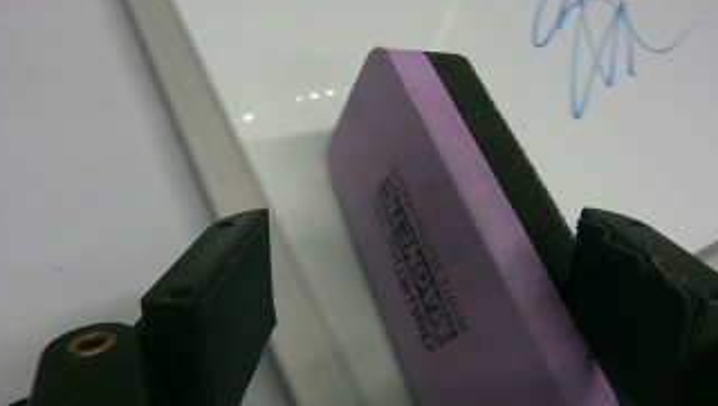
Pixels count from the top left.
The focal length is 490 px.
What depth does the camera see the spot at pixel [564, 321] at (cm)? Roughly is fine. approx. 9 centimeters
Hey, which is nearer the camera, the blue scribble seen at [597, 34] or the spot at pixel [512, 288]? the spot at pixel [512, 288]
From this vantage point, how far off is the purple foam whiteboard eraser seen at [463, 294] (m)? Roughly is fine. approx. 0.10 meters
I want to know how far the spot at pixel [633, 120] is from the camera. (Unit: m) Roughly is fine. approx. 0.23 meters
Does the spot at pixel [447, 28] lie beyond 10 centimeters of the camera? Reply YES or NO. YES
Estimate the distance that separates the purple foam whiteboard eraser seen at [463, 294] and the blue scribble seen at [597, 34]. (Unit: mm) approx. 221 millimeters
